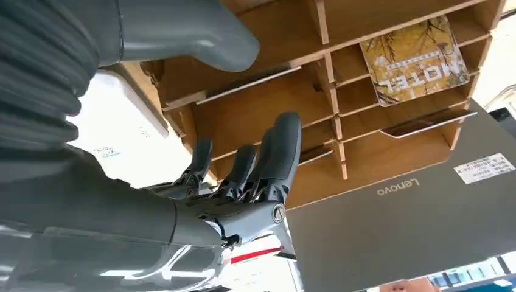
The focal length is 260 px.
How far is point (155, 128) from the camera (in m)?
0.272
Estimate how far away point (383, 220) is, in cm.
38.5
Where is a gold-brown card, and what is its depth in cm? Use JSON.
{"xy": [416, 66], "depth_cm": 16.4}
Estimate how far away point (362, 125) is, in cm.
20.4
